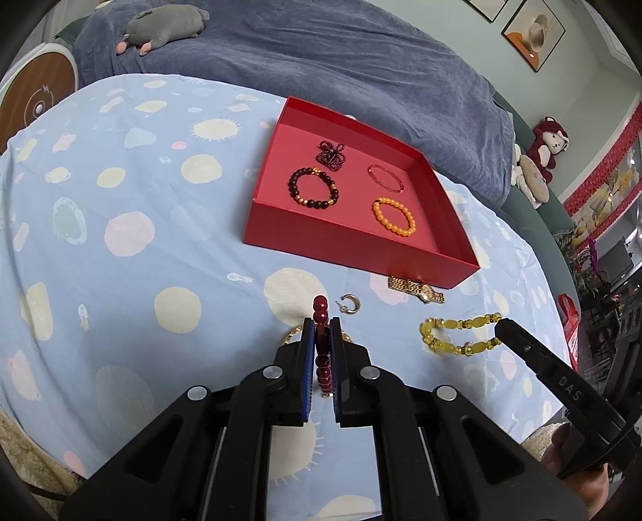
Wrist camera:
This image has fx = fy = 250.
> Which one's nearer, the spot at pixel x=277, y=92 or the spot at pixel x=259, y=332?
the spot at pixel x=259, y=332
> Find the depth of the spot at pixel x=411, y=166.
38.7cm
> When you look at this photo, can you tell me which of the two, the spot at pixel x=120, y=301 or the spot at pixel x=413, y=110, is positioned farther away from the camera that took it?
the spot at pixel x=413, y=110
